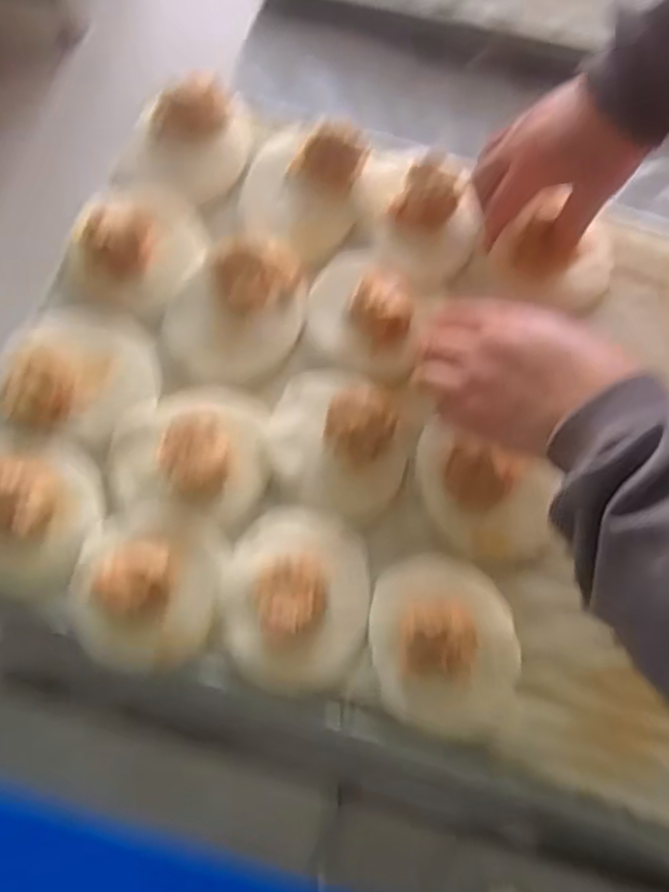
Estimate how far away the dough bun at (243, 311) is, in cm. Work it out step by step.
Edge pixels: (237, 234), (237, 387)
Actual span ~ 10.3 cm
Span in the image = 387 - 234 = 153 px
Focal length ~ 750 px
Distance from the camera = focal length * actual span / span in the image = 750 * 10.3 / 153 = 50.5 cm
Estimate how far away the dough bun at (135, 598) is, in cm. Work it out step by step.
Edge pixels: (144, 505), (144, 671)
Actual span ~ 9.9 cm
Span in the image = 671 - 505 = 166 px
Distance from the camera = focal length * actual span / span in the image = 750 * 9.9 / 166 = 44.7 cm
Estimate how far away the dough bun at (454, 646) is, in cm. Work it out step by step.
Edge pixels: (442, 554), (442, 736)
Actual span ~ 10.8 cm
Span in the image = 736 - 554 = 182 px
Distance from the camera = focal length * actual span / span in the image = 750 * 10.8 / 182 = 44.5 cm
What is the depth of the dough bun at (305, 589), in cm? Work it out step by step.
Edge pixels: (296, 506), (296, 694)
Actual span ~ 11.4 cm
Span in the image = 694 - 506 = 188 px
Distance from the camera = focal length * actual span / span in the image = 750 * 11.4 / 188 = 45.5 cm
